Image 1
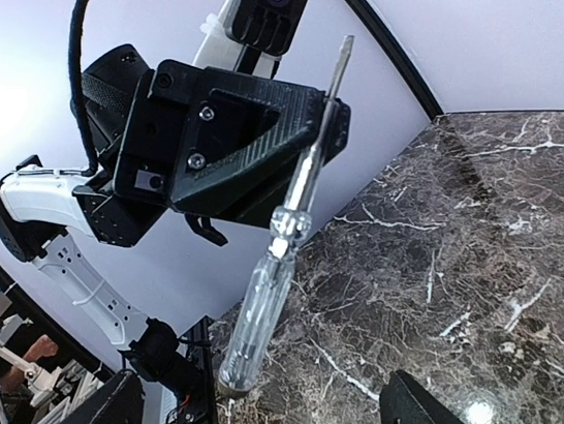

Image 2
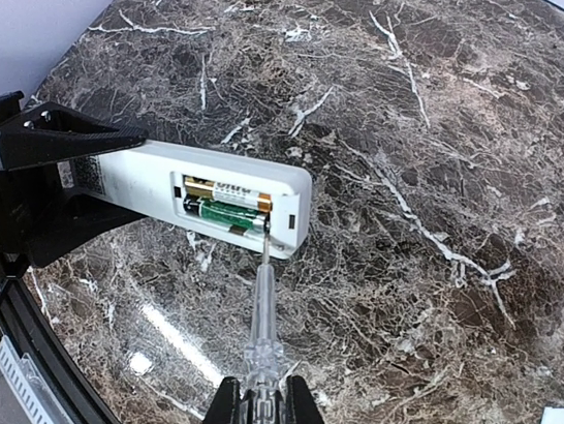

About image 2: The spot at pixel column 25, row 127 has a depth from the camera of 13.9 cm.
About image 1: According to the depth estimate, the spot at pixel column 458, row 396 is 26.2 cm from the camera.
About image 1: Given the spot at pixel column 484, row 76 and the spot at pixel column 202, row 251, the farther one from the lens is the spot at pixel column 202, row 251.
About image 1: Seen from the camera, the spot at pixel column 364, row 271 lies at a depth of 51.5 cm.
